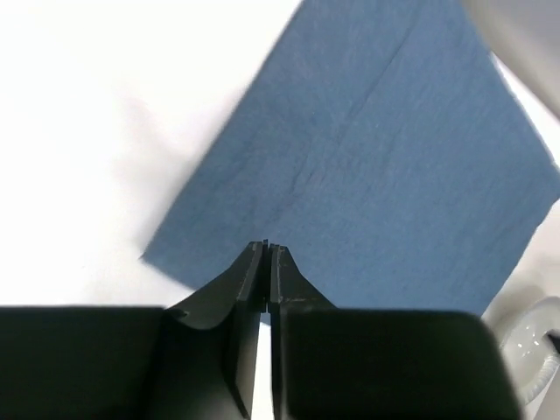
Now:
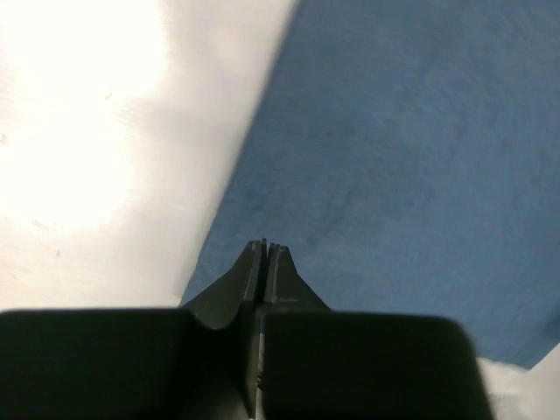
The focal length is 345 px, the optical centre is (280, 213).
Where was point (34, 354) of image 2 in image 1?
on the gripper
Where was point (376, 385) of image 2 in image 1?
on the gripper
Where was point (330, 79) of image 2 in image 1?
[247, 238]
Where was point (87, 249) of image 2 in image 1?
hidden
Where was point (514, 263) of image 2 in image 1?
hidden
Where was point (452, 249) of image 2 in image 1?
hidden
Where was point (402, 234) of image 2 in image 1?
hidden
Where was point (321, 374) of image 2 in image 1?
on the gripper
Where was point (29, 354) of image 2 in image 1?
on the gripper
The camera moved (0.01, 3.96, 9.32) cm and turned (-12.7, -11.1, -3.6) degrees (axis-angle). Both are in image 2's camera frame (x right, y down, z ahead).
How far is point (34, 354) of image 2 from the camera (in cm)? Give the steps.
Match in image 1: it moves with the camera, so can't triangulate
Depth ≈ 3.2 cm
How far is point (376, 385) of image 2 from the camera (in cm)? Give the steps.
Match in image 1: it moves with the camera, so can't triangulate
Depth ≈ 3.0 cm
